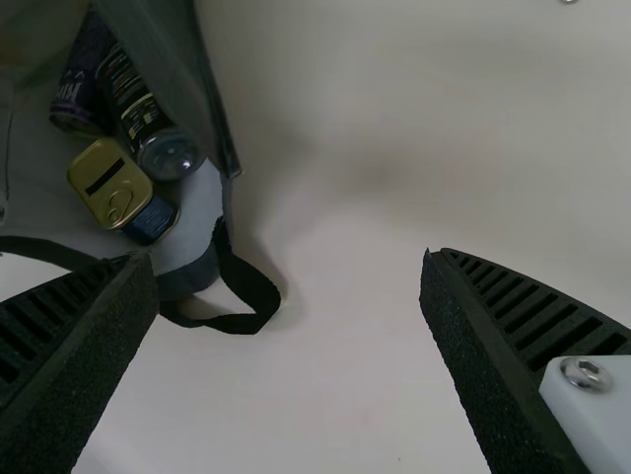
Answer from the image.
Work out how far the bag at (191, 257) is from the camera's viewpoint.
34 centimeters
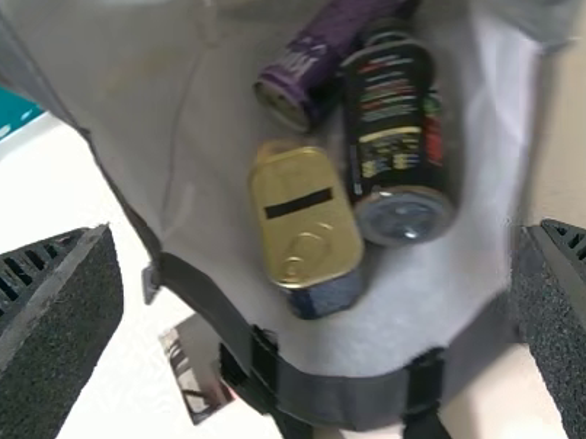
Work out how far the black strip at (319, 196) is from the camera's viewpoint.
35 centimeters
